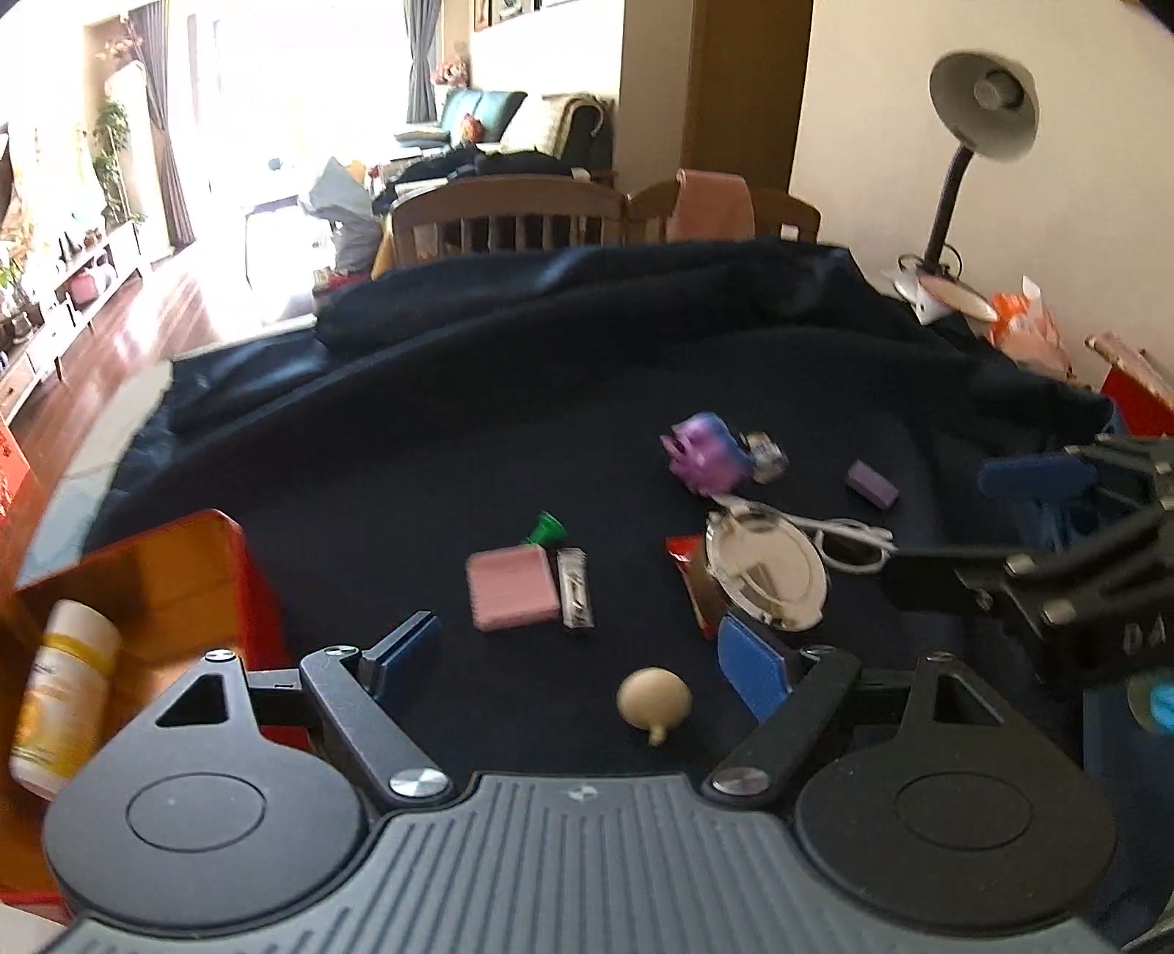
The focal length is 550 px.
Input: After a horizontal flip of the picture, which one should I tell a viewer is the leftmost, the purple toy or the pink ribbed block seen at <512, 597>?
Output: the purple toy
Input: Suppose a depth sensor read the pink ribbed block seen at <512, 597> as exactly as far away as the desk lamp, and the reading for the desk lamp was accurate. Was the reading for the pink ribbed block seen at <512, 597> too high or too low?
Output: too high
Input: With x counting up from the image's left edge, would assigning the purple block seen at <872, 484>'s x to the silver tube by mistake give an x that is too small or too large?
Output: too large
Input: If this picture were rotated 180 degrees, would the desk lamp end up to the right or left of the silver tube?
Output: left
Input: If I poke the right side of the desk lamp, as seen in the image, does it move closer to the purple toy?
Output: yes
